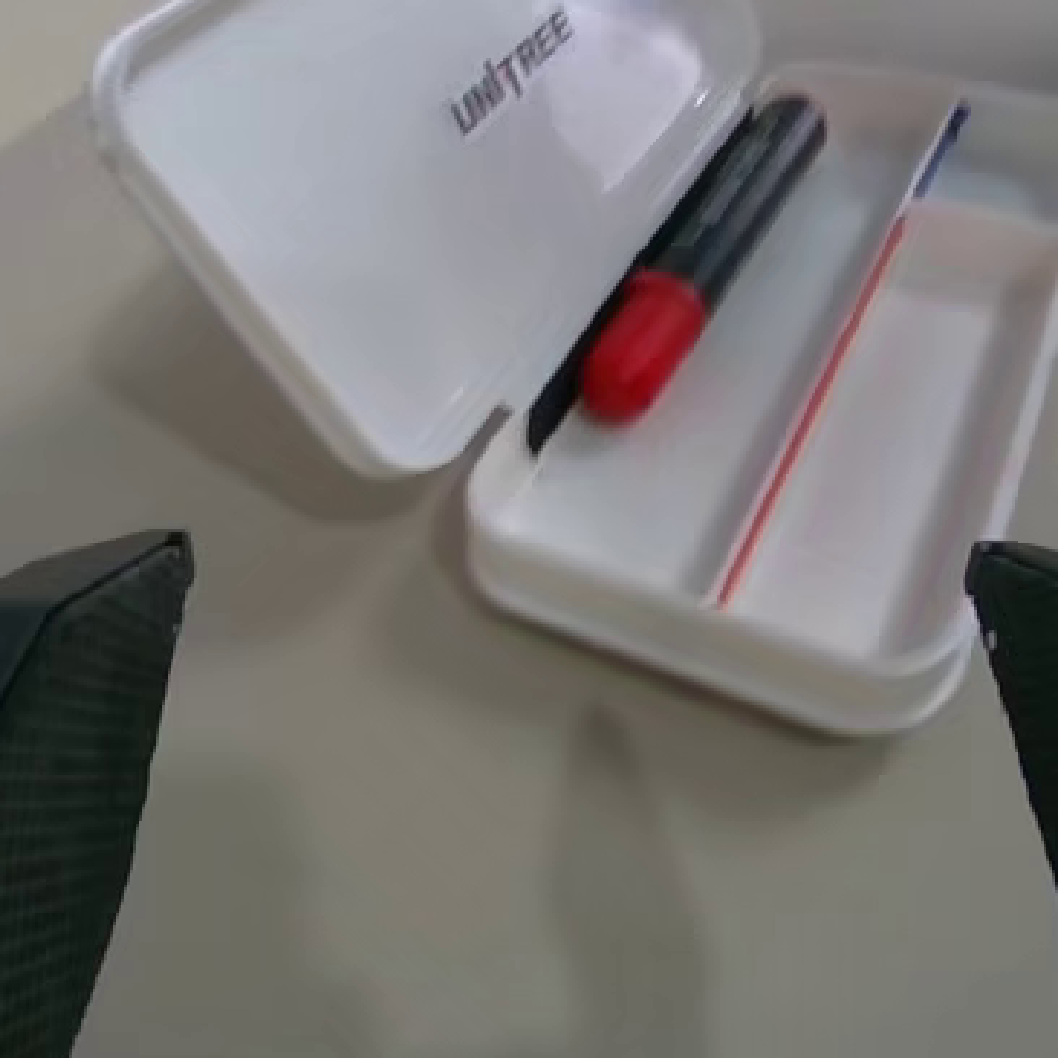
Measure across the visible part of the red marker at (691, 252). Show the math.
Real size ≈ 1.8 cm
Edges: (662, 234), (733, 279)
Apparent size = √((733 − 662)² + (279 − 234)²) = 84 px
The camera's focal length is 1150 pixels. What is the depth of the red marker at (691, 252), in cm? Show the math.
Distance from the camera = focal length × real size / apparent size = 1150 × 1.8 / 84 = 24.6 cm
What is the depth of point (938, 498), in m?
0.221
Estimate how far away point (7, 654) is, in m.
0.071
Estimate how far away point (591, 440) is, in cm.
23.1
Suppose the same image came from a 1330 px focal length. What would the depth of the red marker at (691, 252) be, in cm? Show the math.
Distance from the camera = focal length × real size / apparent size = 1330 × 1.8 / 84 = 28.5 cm
